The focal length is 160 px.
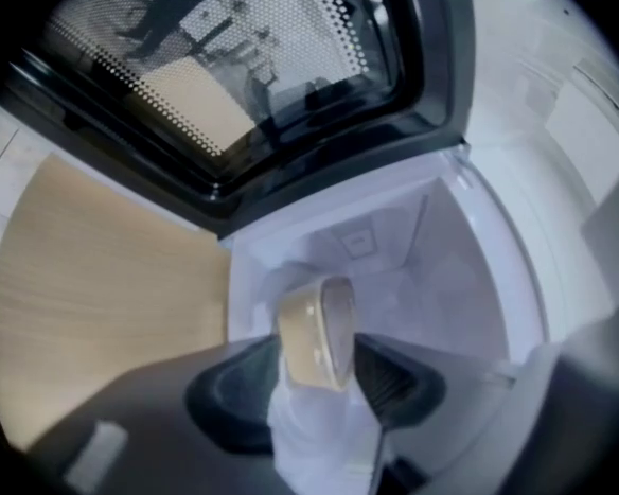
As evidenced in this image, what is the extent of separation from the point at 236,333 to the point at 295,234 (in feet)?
0.33

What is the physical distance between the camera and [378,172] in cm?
10.7

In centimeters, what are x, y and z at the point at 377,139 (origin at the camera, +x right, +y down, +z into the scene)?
(4.4, -7.1, 8.9)

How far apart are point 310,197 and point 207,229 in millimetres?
100

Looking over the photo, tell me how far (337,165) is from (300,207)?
0.04 metres

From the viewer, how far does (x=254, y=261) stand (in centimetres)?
15.0

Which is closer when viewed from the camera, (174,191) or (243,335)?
(174,191)

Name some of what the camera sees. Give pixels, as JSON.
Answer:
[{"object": "food container", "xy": [317, 332]}]

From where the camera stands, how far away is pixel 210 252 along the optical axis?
0.15 m

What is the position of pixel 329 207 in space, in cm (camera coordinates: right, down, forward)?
(1.5, -3.2, 12.4)

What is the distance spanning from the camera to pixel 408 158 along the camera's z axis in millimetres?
98

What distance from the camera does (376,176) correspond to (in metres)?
0.11

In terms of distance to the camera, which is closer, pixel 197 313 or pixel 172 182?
pixel 172 182

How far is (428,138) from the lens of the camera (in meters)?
0.08

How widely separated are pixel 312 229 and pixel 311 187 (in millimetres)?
37

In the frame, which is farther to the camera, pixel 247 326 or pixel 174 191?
pixel 247 326

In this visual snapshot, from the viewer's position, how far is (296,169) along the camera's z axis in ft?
0.35

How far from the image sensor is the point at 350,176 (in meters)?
0.11
